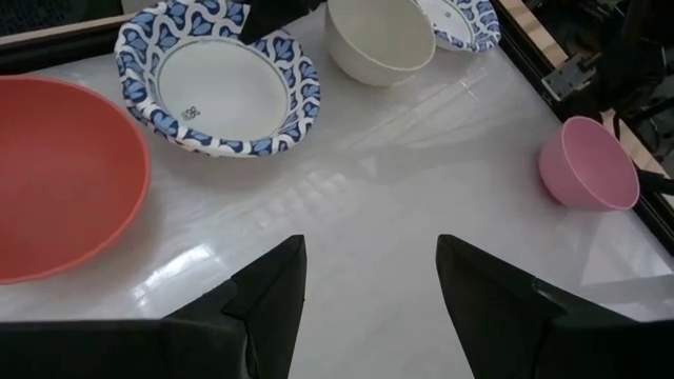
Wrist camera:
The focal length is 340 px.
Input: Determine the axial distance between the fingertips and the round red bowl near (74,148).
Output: 18.6 centimeters
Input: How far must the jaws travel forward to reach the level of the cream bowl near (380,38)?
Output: 43.0 centimeters
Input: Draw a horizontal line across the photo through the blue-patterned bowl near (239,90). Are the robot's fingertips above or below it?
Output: below
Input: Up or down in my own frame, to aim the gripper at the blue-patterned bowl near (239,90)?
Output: up
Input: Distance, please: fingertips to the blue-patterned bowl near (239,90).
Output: 31.6 centimeters
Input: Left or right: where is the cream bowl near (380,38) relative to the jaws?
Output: right
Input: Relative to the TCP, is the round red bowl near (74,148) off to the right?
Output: no
